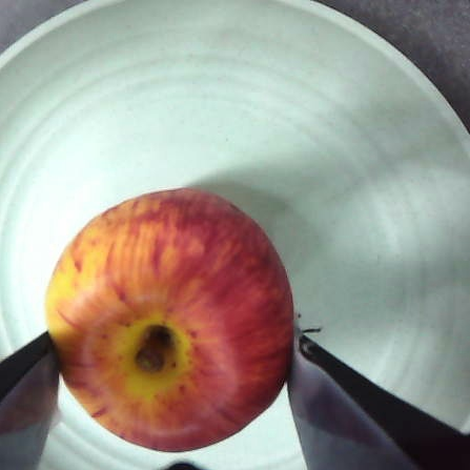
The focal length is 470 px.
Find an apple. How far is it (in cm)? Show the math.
Position in the image: (172, 317)
Edges: (135, 198), (211, 443)
Apparent size = √((211 - 135)² + (443 - 198)²) = 257 px
Real size ≈ 6.3 cm
Distance = focal length × real size / apparent size = 470 × 6.3 / 257 = 11.5 cm
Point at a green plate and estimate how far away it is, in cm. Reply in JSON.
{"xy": [356, 189], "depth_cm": 16.3}
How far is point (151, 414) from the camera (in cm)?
11.4
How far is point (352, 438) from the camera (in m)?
0.092
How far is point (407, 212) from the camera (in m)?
0.158
